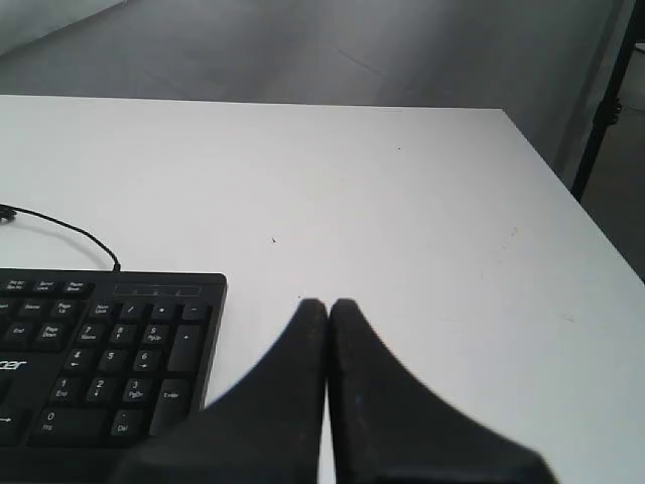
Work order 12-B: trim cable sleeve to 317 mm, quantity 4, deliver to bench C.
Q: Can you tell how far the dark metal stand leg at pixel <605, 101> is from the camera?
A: It's 88.7 cm away.
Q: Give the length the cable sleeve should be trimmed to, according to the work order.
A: 317 mm
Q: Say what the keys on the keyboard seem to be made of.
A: The keys seem to be made of black plastic.
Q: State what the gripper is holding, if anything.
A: Nothing
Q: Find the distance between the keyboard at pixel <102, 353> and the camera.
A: 29.5 cm or so.
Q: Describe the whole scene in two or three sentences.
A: A white tabletop fills most of the view, with part of a black keyboard and its cable on the left side. Dark gripper fingers reach in from the bottom, and a grey surface stands behind the table. A thin dark pole is visible at the upper right.
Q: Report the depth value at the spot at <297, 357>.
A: Roughly 8.7 cm.
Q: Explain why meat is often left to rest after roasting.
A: Resting lets the juices settle back into the meat, so less runs out when it is carved.
